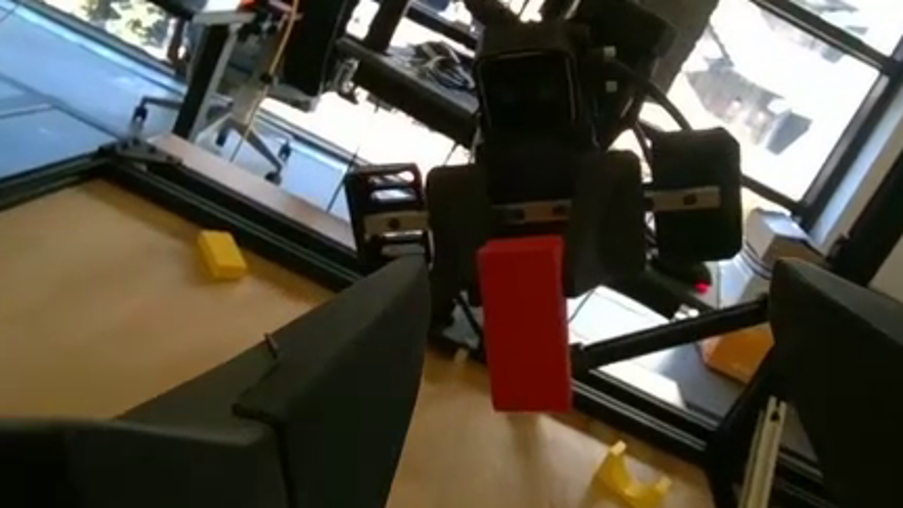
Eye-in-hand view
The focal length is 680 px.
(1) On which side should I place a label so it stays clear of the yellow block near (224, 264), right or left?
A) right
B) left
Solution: A)
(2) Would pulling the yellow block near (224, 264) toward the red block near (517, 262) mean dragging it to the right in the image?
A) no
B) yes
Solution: B)
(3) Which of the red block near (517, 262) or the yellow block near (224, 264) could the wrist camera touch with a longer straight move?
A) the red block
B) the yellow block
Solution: B)
